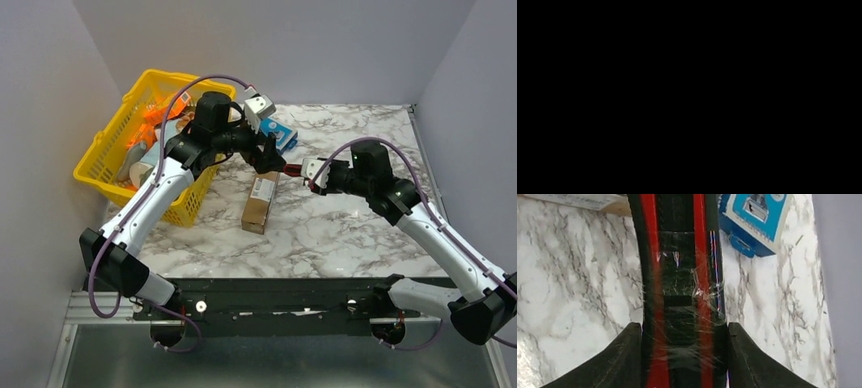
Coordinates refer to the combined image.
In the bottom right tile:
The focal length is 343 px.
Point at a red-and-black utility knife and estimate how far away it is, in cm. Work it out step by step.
Pixel: (676, 205)
Edges: (641, 265), (721, 260)
Span in pixels = sqrt((721 - 641)^2 + (265 - 260)^2) = 80 px
Actual span: about 3.1 cm
Depth = focal length * actual span / span in pixels = 343 * 3.1 / 80 = 13.3 cm
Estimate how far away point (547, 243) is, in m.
0.347
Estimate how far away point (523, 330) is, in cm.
33.1
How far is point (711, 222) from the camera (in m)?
0.124
